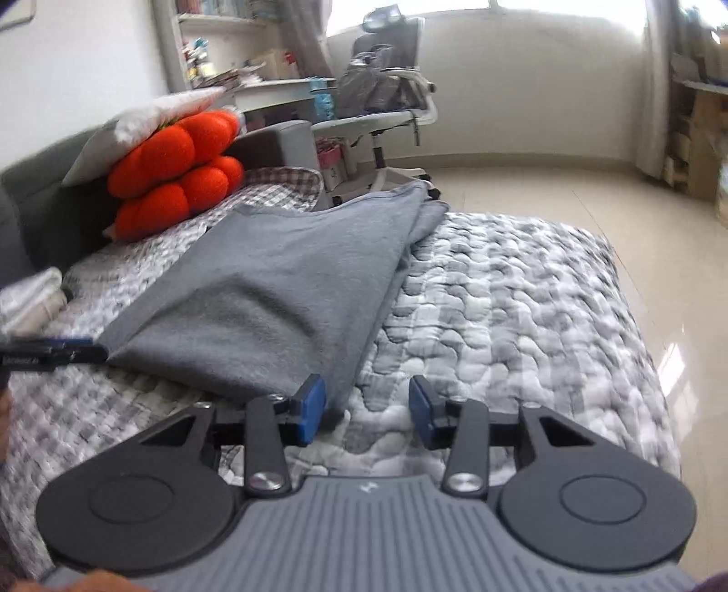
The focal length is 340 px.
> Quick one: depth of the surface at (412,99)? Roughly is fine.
56 in
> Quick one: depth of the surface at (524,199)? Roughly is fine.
57 in
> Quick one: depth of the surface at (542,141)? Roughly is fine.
71 in
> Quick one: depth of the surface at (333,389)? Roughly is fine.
6 in
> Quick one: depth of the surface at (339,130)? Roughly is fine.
55 in
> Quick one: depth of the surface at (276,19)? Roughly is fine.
63 in
